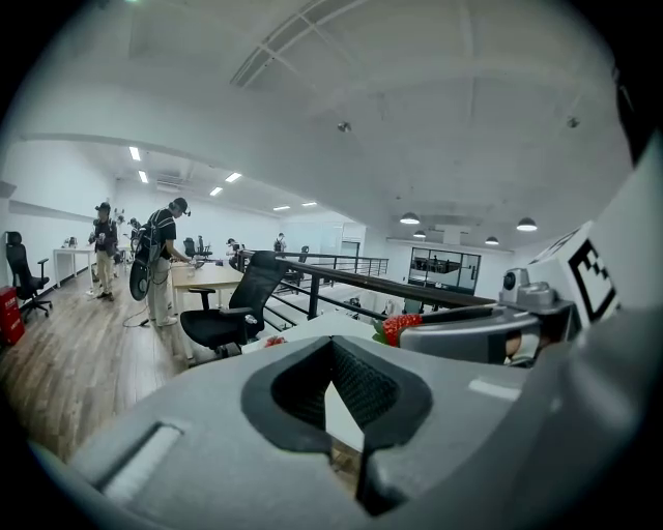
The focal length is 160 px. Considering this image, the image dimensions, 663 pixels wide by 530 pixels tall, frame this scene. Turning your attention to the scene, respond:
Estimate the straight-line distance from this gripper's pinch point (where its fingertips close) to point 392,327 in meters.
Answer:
0.04

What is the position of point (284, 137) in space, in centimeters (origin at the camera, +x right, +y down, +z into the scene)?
(-77.8, -212.2, 213.4)

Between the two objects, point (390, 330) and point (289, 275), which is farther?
point (289, 275)

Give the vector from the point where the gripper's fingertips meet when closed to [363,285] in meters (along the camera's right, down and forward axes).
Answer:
(0.195, 0.082, 0.861)

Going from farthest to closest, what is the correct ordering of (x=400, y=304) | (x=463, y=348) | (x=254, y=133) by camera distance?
(x=400, y=304) > (x=254, y=133) > (x=463, y=348)

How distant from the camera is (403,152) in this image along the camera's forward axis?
270.1 centimetres

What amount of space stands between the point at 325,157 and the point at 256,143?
1.54 meters

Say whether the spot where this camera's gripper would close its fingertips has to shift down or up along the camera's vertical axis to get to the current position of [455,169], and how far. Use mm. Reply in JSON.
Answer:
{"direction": "up", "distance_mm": 2291}

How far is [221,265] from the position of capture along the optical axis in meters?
2.02

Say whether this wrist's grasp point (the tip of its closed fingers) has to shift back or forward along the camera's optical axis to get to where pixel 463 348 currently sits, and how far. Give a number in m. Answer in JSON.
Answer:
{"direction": "back", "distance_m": 0.035}

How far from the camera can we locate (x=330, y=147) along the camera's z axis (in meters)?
2.79

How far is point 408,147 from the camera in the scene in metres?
2.51

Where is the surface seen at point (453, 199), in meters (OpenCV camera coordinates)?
(4.052, -2.151, 4.200)

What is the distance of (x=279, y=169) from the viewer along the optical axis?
233.3 centimetres

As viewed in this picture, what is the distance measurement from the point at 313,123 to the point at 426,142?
2123 millimetres

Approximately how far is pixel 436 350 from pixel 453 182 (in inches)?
200.95

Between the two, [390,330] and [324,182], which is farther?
[324,182]

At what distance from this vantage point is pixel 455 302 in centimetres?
66.5

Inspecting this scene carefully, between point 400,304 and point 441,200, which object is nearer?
point 441,200

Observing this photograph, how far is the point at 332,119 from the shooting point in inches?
81.16

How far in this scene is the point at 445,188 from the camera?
3722 mm

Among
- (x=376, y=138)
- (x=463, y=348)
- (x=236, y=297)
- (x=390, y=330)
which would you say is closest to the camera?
(x=463, y=348)

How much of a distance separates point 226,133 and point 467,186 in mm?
5565

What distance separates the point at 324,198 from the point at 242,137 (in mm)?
2059

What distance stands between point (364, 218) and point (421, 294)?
4590 mm

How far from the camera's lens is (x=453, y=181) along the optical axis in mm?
3284

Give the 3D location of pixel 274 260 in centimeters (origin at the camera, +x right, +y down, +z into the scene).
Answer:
(-51.8, -3.2, 137.3)
